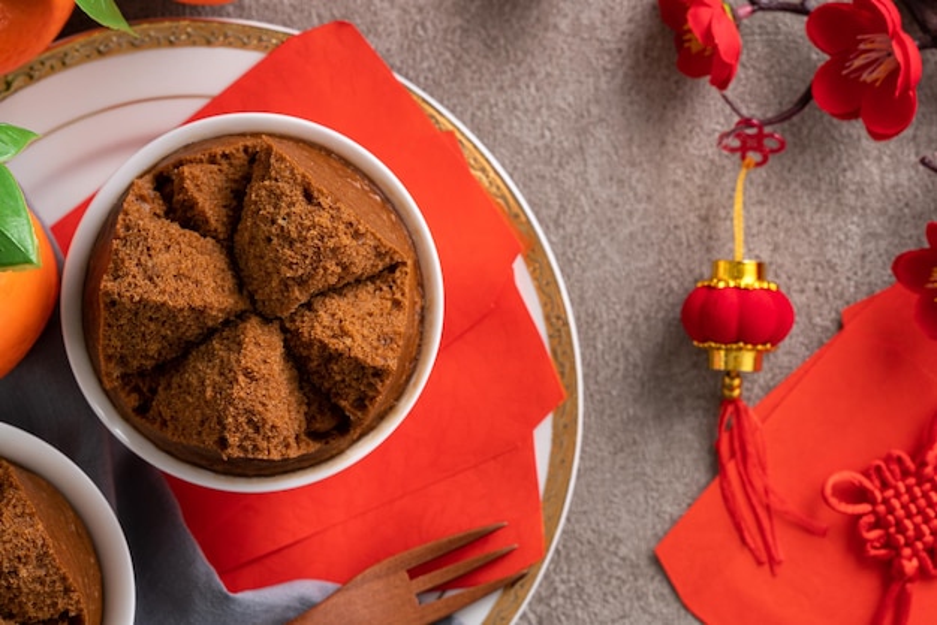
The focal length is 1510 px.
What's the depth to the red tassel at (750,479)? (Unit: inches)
17.7
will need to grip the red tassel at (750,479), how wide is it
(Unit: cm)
1.4
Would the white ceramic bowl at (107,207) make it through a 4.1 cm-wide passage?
nope
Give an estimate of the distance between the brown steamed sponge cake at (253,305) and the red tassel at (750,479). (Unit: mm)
170
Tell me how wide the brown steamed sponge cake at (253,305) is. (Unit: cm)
8.0
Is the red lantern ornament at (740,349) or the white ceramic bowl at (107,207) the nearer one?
white ceramic bowl
